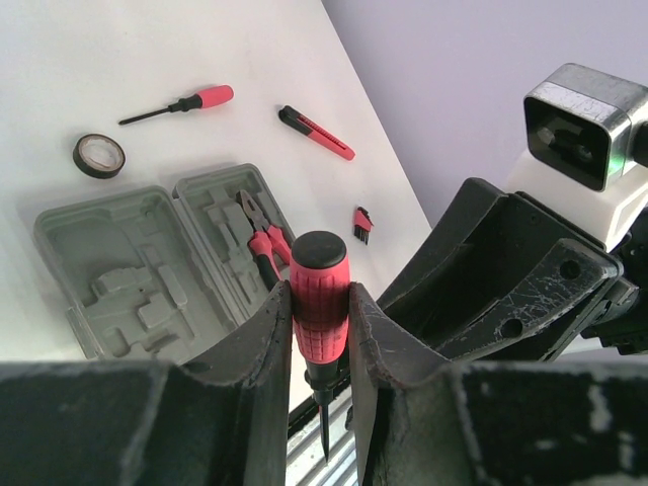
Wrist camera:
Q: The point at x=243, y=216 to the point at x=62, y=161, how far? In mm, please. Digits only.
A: 180
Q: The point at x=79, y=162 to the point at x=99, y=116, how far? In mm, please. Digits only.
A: 64
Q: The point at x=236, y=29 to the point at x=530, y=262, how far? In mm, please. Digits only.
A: 579
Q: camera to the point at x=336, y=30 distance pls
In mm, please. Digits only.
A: 882
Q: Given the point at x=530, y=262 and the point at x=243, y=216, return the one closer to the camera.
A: point at x=530, y=262
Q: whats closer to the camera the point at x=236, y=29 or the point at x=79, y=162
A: point at x=79, y=162
